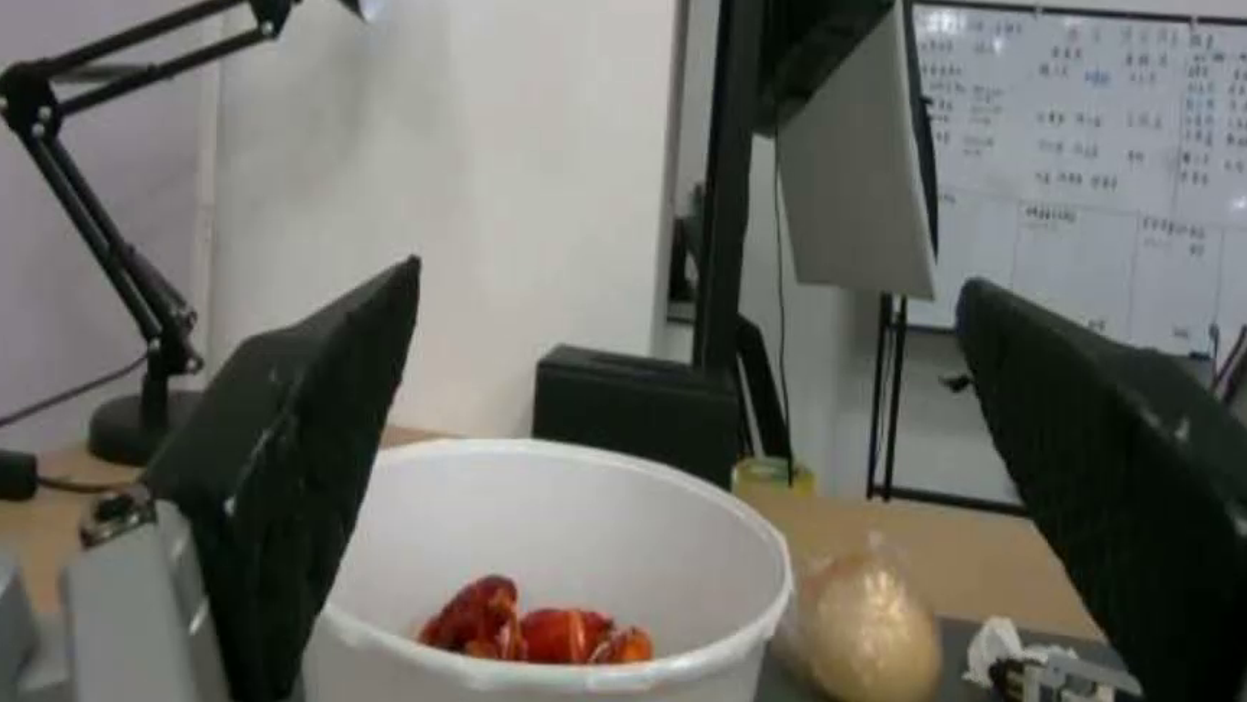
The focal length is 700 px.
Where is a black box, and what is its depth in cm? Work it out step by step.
Position in the image: (658, 410)
Edges: (536, 380), (738, 435)
Apparent size = √((738 - 536)² + (435 - 380)²) = 209 px
Real size ≈ 20.0 cm
Distance = focal length · real size / apparent size = 700 · 20.0 / 209 = 67.0 cm
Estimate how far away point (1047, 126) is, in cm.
272.8
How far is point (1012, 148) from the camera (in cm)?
274.2
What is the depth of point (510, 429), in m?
0.831
